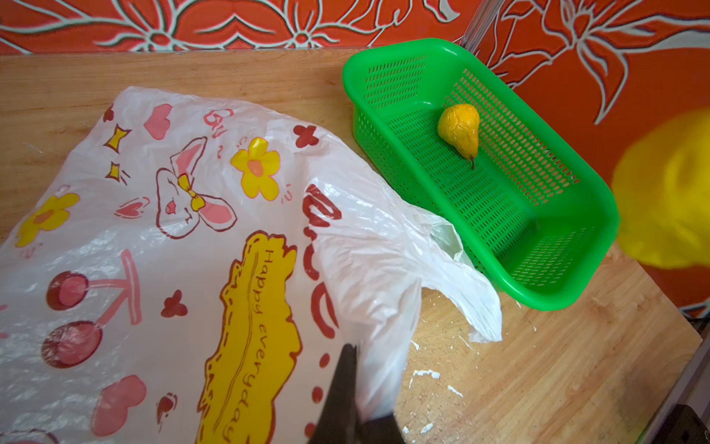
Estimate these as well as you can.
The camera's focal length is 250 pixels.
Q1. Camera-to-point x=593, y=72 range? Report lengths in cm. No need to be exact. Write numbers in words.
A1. Forty-eight centimetres.

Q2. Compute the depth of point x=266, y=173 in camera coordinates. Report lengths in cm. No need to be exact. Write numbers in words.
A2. Twenty-one centimetres.

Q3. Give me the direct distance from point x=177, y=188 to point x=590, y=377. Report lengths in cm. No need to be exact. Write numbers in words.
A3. Fifty-two centimetres.

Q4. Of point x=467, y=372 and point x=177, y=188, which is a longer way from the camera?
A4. Point x=467, y=372.

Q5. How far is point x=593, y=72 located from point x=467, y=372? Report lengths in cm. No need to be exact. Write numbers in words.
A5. Fifty-eight centimetres.

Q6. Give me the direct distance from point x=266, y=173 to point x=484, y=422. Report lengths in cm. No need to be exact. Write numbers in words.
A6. Thirty-three centimetres.

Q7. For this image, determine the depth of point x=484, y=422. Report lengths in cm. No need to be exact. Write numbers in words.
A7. Twenty-six centimetres.

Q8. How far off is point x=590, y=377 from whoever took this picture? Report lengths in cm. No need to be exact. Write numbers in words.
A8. Thirty-two centimetres.

